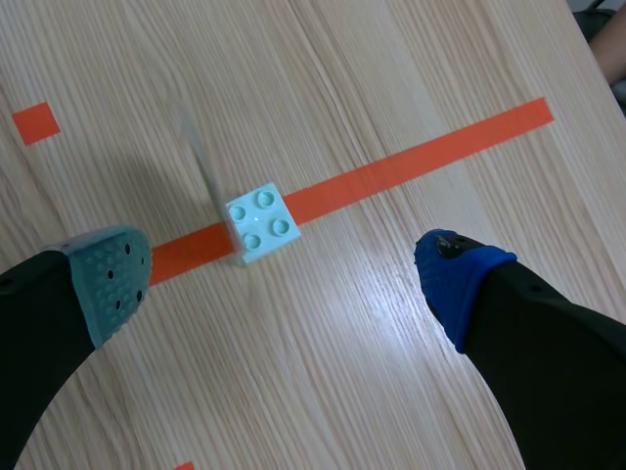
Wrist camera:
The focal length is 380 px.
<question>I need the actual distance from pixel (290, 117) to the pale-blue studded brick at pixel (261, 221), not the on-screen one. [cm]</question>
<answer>8.7 centimeters</answer>
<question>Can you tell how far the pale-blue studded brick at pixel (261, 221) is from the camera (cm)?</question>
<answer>19.9 centimeters</answer>
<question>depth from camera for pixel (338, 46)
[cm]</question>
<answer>26.3 centimeters</answer>
